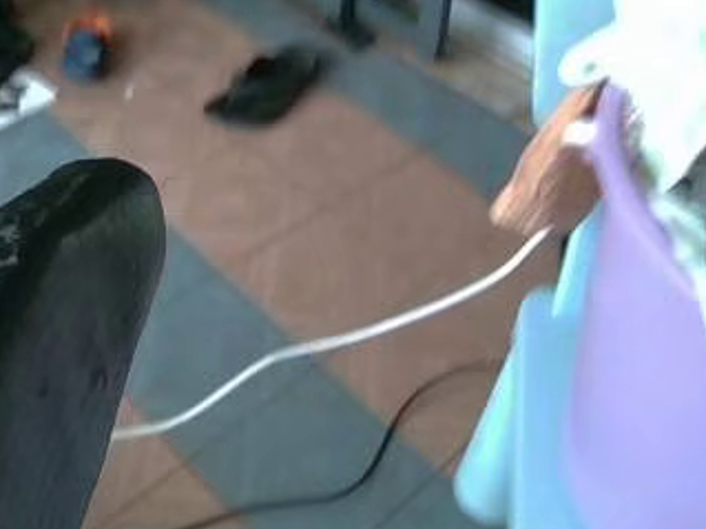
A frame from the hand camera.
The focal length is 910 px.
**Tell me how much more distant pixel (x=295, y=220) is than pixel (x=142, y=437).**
8.4 inches

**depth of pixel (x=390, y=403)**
42.1 inches

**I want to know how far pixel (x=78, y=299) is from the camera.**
3.1 inches

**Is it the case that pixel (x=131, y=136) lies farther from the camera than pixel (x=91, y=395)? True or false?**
true

